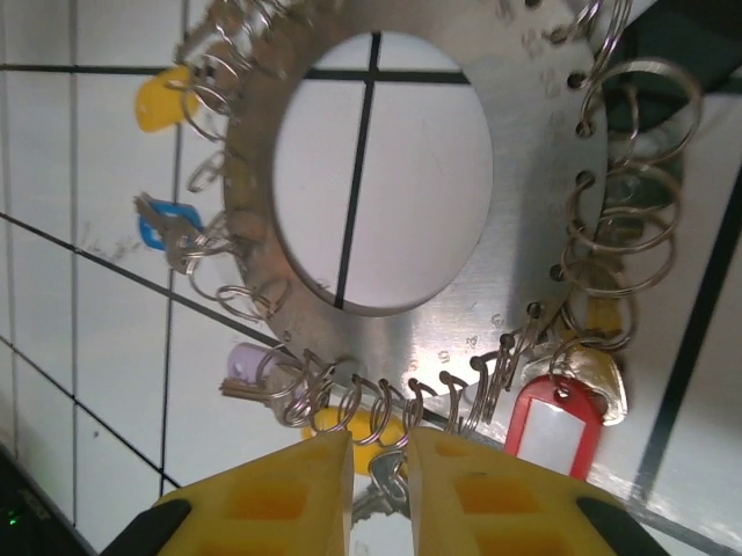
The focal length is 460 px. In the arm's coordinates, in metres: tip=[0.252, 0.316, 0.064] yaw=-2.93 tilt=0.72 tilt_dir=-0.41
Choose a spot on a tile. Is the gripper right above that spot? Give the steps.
Tile: pixel (119, 313)
Where the gripper would land: (476, 390)
Offset right in the picture ≈ -0.203 m
Offset up in the picture ≈ 0.010 m
Picture right, in the arm's axes = (cos(yaw), sin(yaw)) = (cos(-2.93), sin(-2.93)) = (-0.978, -0.210)
Picture up, in the arm's axes = (-sin(yaw), cos(yaw)) = (0.210, -0.978)
Move = offset right * picture right + offset up * picture up = -0.203 * (-0.978, -0.210) + 0.010 * (0.210, -0.978) = (0.201, 0.033) m
New position = tip + move = (0.252, 0.316) + (0.201, 0.033) = (0.453, 0.349) m
Distance to move = sqrt(0.201^2 + 0.033^2) = 0.204 m
Lined up (within 0.02 m)? 0.204 >= 0.02, so no
